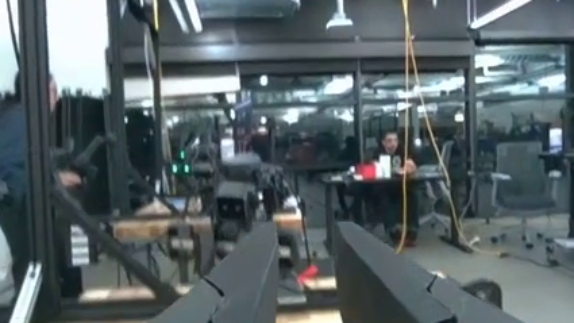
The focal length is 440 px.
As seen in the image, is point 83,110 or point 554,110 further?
point 554,110

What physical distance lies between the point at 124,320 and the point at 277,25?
4.284 meters

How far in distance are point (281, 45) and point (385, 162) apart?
1640 millimetres

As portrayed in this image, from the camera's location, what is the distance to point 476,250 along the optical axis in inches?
173.85

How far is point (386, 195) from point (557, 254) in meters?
1.595

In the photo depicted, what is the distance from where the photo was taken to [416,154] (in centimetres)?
472.1

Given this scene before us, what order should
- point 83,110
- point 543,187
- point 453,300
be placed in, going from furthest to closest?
point 543,187, point 83,110, point 453,300

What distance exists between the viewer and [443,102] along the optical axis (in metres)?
4.754

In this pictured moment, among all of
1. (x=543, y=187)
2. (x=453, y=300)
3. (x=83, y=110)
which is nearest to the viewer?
(x=453, y=300)

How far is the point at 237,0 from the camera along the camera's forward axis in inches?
176.50

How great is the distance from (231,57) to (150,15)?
927 mm

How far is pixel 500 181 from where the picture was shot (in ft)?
14.496

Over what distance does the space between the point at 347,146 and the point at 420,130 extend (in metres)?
0.802

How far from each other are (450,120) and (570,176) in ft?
4.091

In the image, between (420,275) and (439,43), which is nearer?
(420,275)

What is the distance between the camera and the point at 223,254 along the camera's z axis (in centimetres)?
60.7

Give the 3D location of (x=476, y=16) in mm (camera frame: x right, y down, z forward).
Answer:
(2051, -1567, 4846)

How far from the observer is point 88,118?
140.86 inches

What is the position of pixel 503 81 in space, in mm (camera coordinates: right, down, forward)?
(2323, -855, 4791)

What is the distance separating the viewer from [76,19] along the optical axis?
3.831 meters

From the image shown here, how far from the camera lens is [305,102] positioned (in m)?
4.653

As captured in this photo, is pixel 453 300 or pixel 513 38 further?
pixel 513 38

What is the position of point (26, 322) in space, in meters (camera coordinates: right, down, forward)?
(-0.434, 0.267, 0.709)
